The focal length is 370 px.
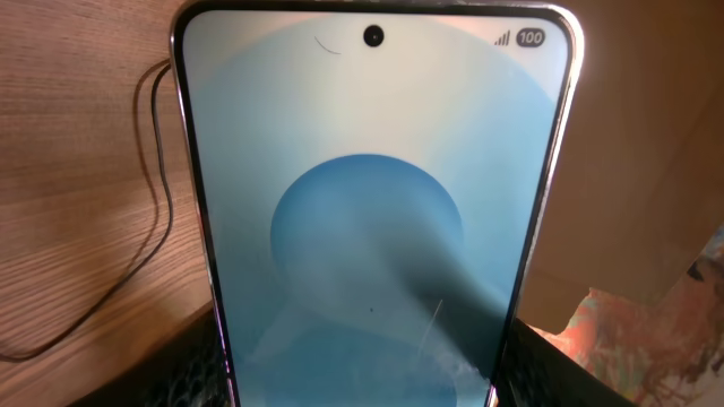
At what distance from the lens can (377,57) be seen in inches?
2.49

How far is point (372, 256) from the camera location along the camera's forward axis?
79 millimetres

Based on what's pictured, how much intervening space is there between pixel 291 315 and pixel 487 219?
48mm

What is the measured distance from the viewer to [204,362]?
0.082 metres

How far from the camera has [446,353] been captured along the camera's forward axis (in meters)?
0.089

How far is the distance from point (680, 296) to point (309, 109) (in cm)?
275.7

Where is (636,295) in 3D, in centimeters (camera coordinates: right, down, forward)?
(62.6, 20.9, 83.1)

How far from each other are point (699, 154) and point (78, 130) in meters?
0.981

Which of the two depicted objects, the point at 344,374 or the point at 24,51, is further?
the point at 24,51

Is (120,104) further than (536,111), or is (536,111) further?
(120,104)

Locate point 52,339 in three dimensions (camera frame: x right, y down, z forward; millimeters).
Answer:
(-282, 123, 330)

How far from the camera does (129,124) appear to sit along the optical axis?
315mm

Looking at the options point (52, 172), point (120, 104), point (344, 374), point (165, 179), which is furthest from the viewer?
point (165, 179)

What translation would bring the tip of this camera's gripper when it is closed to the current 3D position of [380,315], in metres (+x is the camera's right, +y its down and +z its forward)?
(0.005, -0.008, -0.011)

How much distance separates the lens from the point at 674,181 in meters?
0.742

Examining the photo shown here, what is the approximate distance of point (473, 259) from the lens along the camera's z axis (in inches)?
3.10

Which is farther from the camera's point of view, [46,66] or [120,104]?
[120,104]

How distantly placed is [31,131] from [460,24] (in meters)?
0.306

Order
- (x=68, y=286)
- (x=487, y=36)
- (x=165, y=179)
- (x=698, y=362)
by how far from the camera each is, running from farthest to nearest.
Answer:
1. (x=698, y=362)
2. (x=165, y=179)
3. (x=68, y=286)
4. (x=487, y=36)

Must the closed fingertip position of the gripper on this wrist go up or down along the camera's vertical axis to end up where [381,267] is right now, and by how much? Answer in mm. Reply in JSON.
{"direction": "up", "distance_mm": 20}

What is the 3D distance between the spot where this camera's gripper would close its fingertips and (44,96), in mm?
284

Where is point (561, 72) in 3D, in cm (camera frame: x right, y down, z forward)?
(3.5, -2.3, 6.4)

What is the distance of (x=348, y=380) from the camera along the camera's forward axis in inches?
3.64

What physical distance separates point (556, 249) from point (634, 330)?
1917 mm

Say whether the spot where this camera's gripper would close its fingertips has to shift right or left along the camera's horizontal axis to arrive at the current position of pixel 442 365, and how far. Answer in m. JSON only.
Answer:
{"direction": "right", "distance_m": 0.021}

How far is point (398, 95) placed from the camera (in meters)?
0.066
